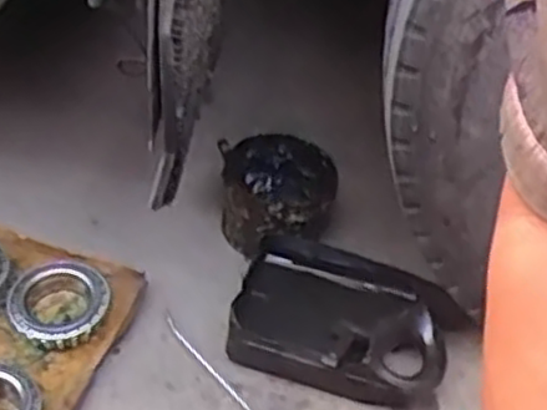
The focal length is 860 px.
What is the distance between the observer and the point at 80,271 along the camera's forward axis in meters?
1.24

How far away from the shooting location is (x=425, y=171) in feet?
3.31

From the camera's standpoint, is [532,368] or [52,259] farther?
[52,259]

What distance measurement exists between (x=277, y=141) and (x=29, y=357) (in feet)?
1.70

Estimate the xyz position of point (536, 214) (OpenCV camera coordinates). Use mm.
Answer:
(100, 4, 336)

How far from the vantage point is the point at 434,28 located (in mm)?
900

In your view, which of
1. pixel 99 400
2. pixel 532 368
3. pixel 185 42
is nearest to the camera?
pixel 532 368

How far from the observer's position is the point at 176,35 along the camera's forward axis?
0.95m

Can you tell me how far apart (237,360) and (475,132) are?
18.56 inches

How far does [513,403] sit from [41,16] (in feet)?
3.09

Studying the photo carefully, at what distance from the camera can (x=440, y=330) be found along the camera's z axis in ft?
4.02

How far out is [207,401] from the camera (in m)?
1.15

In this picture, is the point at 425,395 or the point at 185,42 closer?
the point at 185,42

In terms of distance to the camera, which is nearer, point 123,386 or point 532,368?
point 532,368

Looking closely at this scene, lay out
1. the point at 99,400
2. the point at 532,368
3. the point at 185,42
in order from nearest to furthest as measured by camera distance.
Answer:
the point at 532,368, the point at 185,42, the point at 99,400

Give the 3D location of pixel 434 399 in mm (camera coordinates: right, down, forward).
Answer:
(219, 266, 1191)

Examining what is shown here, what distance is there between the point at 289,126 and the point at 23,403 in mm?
844

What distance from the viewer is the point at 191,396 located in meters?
1.15

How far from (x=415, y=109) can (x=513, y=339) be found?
653 millimetres

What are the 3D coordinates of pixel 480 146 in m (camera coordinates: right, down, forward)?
(0.225, -0.064, 0.955)

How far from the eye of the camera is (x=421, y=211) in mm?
1057

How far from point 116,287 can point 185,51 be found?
40.1cm

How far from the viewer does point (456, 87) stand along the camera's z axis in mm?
924
